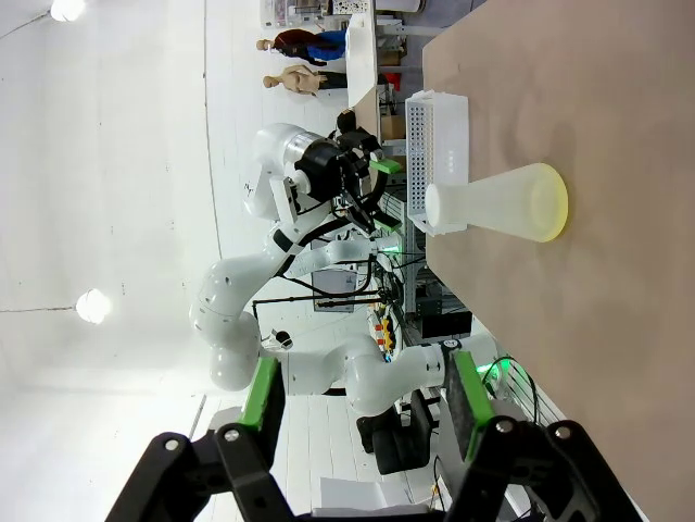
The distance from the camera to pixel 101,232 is 4.33 m.
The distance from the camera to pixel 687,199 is 0.25 m.
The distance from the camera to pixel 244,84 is 4.12 m.
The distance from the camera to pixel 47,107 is 3.69 m.
